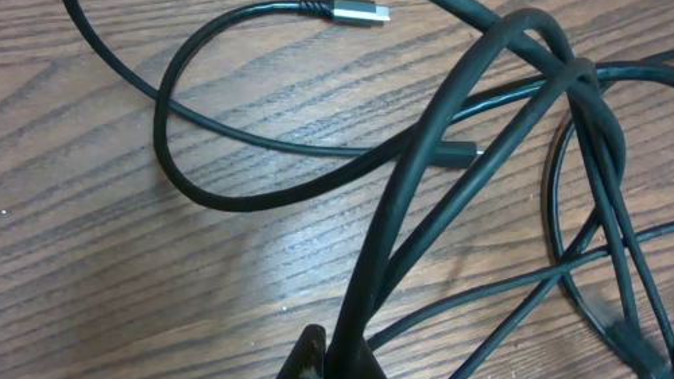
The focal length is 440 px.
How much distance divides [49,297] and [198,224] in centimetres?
6.2

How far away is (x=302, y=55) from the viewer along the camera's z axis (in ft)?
0.669

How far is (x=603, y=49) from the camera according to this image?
245 mm

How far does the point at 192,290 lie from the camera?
180 mm

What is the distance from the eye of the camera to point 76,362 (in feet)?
0.549

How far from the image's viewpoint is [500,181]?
0.720 ft

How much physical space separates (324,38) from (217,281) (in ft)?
0.395

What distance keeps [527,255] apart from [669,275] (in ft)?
0.296

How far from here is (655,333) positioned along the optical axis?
9.07 inches

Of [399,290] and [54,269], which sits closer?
[54,269]

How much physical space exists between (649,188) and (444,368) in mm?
155

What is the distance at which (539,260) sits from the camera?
0.719 ft

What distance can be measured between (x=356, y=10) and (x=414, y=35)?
0.032 m

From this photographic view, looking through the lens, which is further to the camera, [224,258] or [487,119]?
[487,119]

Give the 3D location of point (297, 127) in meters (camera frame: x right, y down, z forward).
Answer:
(-0.018, -0.028, 0.199)

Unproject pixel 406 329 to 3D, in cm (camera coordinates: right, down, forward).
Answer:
(3.2, 6.4, 19.9)

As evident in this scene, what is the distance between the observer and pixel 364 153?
205 millimetres

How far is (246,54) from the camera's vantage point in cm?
19.8

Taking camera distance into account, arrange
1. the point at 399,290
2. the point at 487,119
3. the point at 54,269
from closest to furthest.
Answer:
the point at 54,269
the point at 399,290
the point at 487,119

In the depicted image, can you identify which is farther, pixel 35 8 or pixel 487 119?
pixel 487 119

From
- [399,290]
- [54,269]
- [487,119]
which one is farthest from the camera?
[487,119]

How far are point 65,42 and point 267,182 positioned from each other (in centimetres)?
10.1

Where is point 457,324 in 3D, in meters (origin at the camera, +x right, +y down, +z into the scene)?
(0.057, 0.064, 0.205)
